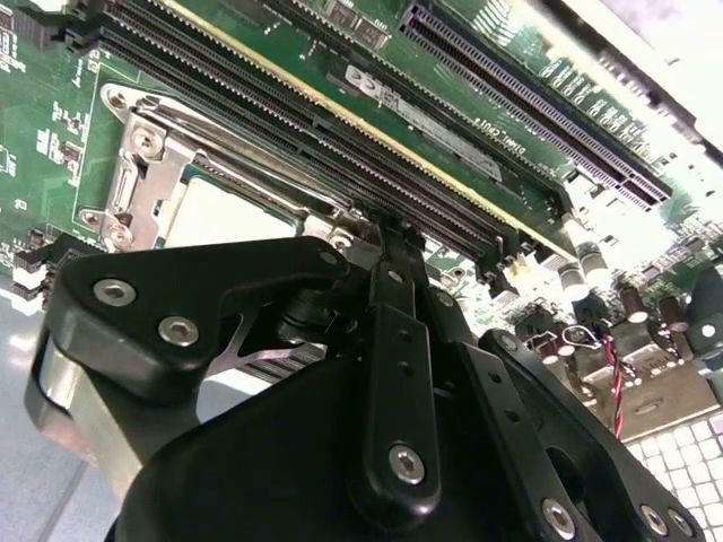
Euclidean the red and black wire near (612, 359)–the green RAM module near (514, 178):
7.8 centimetres
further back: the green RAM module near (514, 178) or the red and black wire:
the red and black wire
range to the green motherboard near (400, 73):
12.0 centimetres
